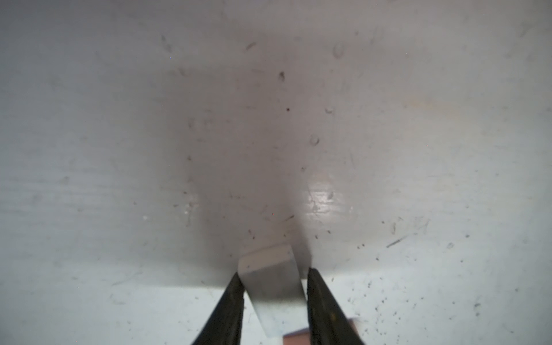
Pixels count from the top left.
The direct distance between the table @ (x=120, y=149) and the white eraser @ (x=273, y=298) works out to 8.4 centimetres.
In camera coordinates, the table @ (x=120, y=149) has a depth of 6.6 centimetres.
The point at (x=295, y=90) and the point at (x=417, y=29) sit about 4.0 centimetres from each other.
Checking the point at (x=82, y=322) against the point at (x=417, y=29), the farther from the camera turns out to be the point at (x=82, y=322).
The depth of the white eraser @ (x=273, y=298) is 8.9 centimetres.
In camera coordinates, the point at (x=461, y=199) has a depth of 8.5 centimetres.
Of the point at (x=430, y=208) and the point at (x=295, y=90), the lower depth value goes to the point at (x=295, y=90).
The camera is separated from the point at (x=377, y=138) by 7.2 centimetres.
